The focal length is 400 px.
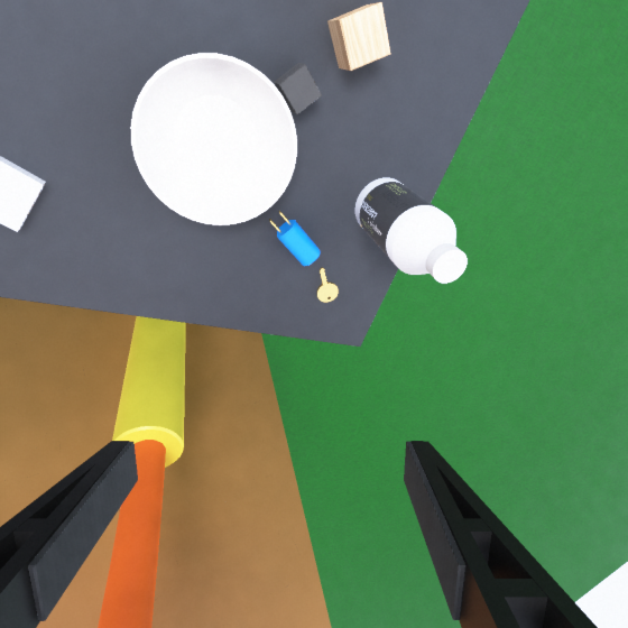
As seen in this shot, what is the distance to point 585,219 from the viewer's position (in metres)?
1.362

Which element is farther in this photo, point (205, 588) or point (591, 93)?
point (591, 93)

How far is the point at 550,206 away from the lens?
1.296 meters

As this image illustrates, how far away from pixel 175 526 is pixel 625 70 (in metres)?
1.523

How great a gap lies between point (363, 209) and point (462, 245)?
0.987 meters

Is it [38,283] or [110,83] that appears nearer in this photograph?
[110,83]

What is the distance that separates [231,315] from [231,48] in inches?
10.34

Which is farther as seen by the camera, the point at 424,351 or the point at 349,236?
the point at 424,351

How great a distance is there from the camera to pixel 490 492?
2319 mm

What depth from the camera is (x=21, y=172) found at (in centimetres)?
33.5

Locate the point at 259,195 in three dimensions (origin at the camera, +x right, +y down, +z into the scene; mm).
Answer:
(-51, -111, 377)

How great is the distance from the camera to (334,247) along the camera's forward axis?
45.5 centimetres

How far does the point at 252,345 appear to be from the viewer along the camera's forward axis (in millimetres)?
998

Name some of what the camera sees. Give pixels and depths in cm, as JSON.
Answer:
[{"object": "bottle", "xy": [409, 230], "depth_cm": 34.1}, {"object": "plug", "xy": [297, 241], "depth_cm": 41.2}, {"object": "bowl", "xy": [213, 139], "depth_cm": 36.0}, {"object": "block", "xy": [297, 88], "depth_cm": 33.4}, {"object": "key", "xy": [326, 288], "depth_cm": 47.9}]

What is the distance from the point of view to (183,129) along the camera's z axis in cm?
35.0

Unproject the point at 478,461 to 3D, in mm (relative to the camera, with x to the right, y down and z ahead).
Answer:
(850, 763, 2085)

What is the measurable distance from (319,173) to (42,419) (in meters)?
0.585

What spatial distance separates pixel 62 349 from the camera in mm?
779
